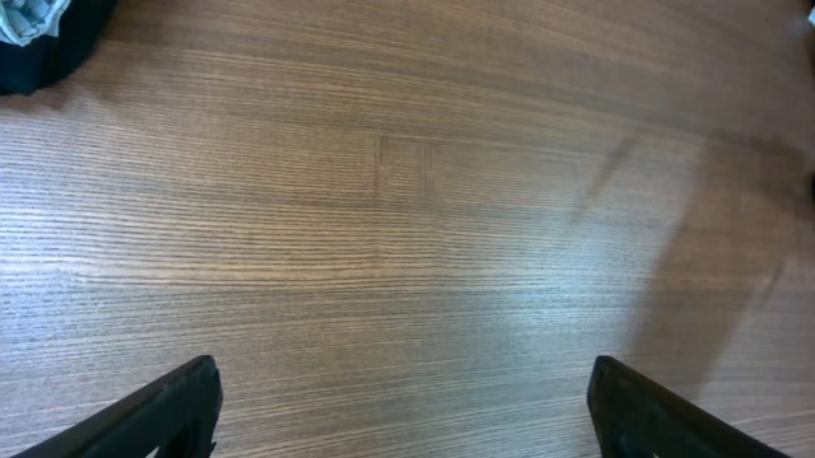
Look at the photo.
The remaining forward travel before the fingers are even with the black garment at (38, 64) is 135 millimetres.
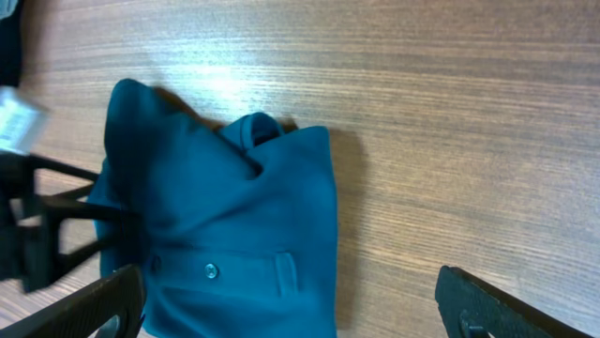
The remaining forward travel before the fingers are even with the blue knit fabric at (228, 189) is 135 millimetres.
